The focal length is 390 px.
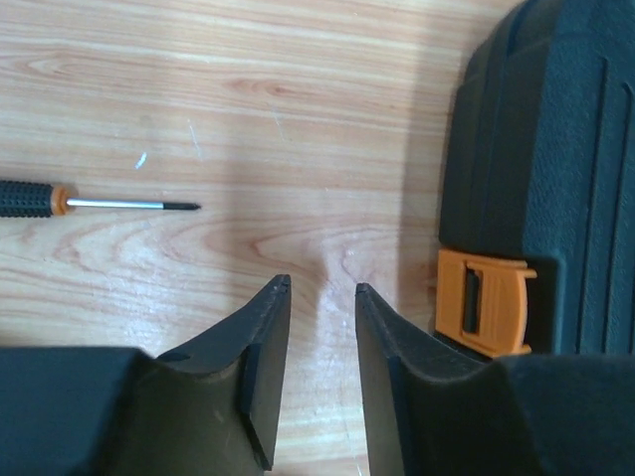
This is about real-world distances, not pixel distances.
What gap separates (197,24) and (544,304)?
0.556 feet

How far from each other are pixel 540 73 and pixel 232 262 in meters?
0.134

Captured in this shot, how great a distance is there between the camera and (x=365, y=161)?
178 millimetres

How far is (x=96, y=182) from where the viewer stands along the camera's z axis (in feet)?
0.508

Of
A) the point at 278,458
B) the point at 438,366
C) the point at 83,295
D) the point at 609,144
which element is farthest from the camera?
the point at 278,458

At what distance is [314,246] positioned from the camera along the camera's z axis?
17.5 cm

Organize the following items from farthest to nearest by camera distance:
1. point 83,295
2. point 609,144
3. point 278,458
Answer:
point 278,458 → point 83,295 → point 609,144

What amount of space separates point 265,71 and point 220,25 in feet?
0.083

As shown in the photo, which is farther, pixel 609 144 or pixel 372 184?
pixel 372 184

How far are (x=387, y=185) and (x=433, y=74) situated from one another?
57 mm

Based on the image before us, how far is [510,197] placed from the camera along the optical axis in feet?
0.434

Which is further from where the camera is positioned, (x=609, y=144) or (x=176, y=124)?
(x=176, y=124)

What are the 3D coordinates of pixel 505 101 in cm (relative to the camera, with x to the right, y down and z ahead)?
(6.7, -4.9, 13.7)

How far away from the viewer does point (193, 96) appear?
0.160m

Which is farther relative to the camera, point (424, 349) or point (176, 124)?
point (176, 124)

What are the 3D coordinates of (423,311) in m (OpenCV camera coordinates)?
(0.052, 0.036, 0.189)

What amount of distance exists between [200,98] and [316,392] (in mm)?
139

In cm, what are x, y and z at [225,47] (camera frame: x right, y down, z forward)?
(-3.8, -7.9, 16.2)

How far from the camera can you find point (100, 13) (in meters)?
0.151

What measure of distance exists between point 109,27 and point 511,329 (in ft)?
0.618

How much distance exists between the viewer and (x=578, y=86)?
12.1 cm

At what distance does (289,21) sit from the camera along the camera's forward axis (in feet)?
0.546

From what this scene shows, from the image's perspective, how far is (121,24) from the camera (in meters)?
0.153
